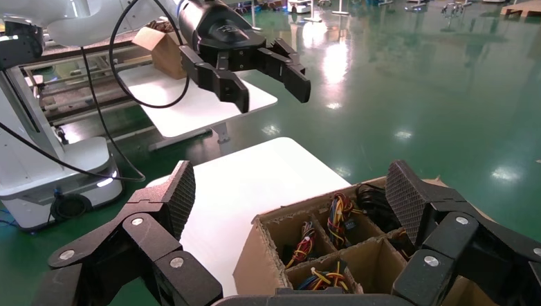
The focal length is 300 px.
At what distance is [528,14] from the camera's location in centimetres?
560.2

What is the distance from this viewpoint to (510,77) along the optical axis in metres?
3.219

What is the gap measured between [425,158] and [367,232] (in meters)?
1.856

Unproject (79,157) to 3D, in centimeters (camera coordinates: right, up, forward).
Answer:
(-125.8, -2.9, 196.6)

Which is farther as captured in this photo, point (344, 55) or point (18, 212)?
point (344, 55)

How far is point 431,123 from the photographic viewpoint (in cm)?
250.0

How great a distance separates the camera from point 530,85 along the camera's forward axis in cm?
301.7

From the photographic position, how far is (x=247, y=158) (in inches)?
43.45

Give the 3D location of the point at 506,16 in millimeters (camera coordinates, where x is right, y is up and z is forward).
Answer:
(4404, 2550, 5584)

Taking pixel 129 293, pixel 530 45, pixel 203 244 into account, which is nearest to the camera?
pixel 203 244

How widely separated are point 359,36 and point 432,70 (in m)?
1.710

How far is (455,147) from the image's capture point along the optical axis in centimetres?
219.0

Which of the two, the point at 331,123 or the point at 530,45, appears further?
the point at 530,45

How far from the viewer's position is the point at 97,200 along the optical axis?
201.1 centimetres

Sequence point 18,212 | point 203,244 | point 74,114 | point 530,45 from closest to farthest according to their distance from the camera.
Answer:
point 203,244, point 18,212, point 74,114, point 530,45

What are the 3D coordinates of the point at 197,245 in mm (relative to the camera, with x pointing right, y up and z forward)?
(-190, -240, 782)

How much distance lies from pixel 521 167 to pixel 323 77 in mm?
2077

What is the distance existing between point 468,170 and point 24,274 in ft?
8.960

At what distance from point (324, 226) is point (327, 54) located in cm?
400.9

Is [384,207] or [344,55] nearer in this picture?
[384,207]

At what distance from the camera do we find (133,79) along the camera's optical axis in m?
2.040

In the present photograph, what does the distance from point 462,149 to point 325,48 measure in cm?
277.6

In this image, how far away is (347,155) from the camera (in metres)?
2.190
